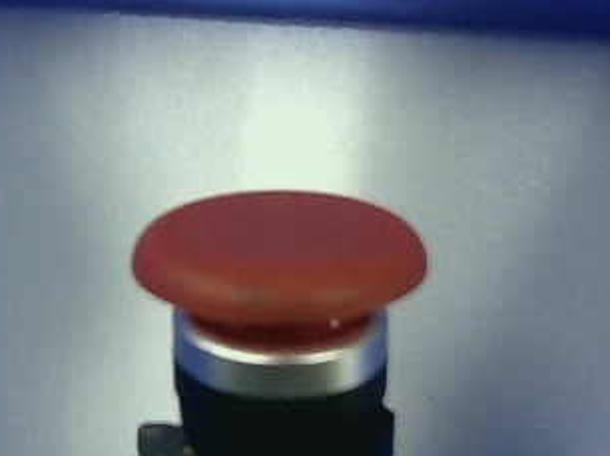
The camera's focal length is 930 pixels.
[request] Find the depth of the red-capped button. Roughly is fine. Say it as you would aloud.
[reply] Five inches
